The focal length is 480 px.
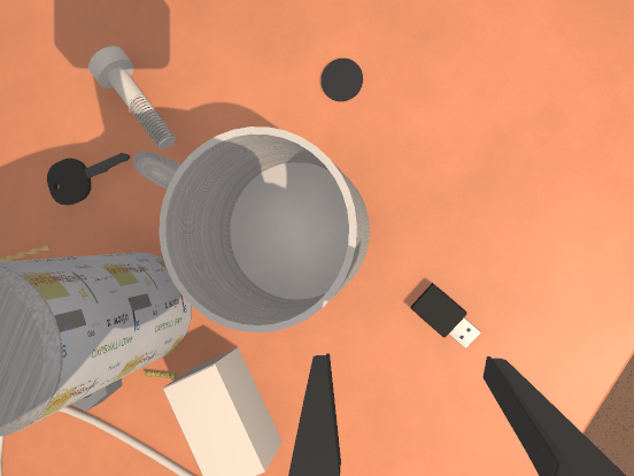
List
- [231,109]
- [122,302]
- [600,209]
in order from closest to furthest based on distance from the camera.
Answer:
[122,302], [600,209], [231,109]

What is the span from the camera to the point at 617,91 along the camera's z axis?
250mm

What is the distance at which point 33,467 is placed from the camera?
1.016ft

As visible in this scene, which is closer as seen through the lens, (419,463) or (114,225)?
(419,463)

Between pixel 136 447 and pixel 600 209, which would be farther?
pixel 136 447

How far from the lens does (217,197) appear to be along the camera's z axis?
0.822 feet

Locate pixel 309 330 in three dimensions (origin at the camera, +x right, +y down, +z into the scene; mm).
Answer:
(-4, 53, 278)

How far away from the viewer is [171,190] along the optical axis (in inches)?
7.97

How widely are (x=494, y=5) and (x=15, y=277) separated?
25.9 centimetres

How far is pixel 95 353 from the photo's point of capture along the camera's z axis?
19.4cm

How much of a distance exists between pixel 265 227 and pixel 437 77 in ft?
0.41

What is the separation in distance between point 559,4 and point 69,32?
28.2cm

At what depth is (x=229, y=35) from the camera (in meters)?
0.28

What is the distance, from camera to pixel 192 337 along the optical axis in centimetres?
29.0

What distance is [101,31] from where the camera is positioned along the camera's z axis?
0.978 ft

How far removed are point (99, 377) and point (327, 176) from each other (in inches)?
6.00

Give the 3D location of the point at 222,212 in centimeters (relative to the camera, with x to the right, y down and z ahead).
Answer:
(-5.2, -1.4, 26.5)
